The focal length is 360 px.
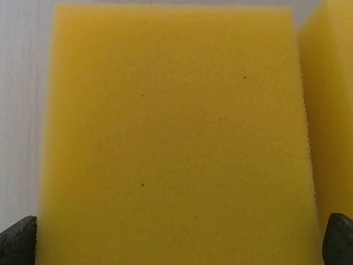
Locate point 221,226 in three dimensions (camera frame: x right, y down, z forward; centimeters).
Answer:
(1.1, 2.2, 8.8)

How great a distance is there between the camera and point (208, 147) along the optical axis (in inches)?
3.60

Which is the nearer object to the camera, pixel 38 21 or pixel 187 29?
pixel 187 29

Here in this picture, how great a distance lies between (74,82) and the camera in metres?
0.09

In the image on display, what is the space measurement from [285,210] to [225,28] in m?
0.05

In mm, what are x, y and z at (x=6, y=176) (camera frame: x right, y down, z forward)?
(-54, 14, 116)

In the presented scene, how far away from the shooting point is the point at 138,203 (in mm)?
87

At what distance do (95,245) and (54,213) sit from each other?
1.2 cm

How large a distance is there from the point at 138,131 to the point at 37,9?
6.9 centimetres

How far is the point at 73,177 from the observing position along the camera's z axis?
0.09 meters

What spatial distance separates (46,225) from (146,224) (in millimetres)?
23

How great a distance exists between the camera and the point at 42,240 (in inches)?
3.33

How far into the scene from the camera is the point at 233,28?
0.323 ft

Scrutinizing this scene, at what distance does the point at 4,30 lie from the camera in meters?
0.12

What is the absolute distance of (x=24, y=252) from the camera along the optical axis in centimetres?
8.5

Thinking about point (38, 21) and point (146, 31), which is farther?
point (38, 21)

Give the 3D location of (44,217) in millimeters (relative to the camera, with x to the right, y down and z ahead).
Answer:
(-31, 19, 85)

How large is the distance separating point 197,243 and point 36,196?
0.186 feet

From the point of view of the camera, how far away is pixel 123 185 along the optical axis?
8.8cm

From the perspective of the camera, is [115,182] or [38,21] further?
[38,21]

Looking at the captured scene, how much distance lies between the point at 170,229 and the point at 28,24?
0.289 feet
